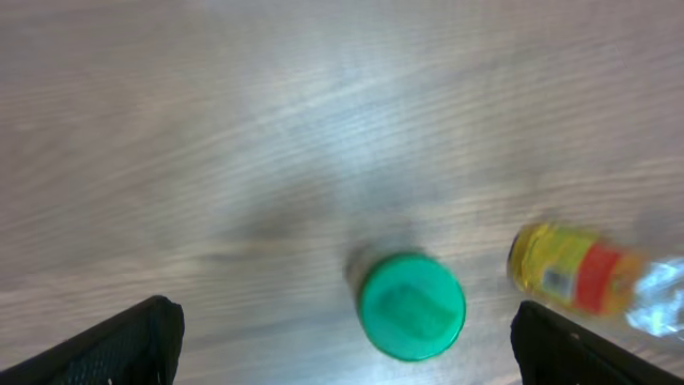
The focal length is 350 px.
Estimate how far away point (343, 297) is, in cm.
29.8
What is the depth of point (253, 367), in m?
0.294
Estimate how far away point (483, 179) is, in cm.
30.3
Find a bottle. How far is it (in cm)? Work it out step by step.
Location: (594, 277)
Opposite edges: (590, 314), (611, 242)
Size in the image = sqrt((611 - 590)^2 + (314 - 242)^2) = 75 px
Physical size: about 5.1 cm
Distance = focal length * physical size / size in the image = 350 * 5.1 / 75 = 23.8 cm
